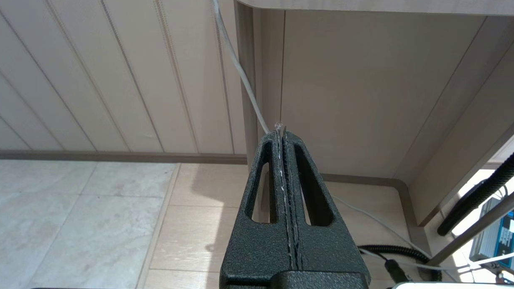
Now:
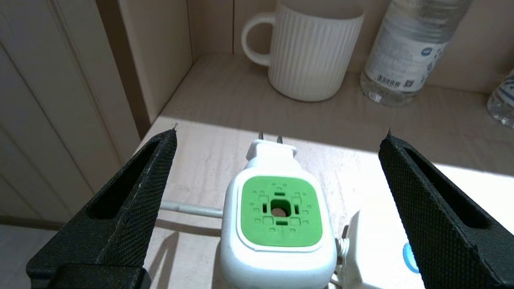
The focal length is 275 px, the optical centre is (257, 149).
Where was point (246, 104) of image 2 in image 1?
out of view
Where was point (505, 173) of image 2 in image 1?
out of view
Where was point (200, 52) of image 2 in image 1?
out of view
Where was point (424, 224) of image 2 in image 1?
on the gripper
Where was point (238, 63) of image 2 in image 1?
out of view
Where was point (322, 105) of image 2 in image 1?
out of view
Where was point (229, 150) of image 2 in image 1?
out of view
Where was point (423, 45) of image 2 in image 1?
out of view
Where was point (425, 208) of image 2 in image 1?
on the gripper
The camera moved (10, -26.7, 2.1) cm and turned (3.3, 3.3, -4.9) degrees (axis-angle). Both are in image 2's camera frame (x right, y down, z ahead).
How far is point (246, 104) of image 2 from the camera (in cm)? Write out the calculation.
In image 1: out of view, so can't triangulate
Estimated depth ≈ 29.8 cm
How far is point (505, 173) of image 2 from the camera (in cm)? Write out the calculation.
In image 1: out of view, so can't triangulate
Estimated depth ≈ 25.7 cm
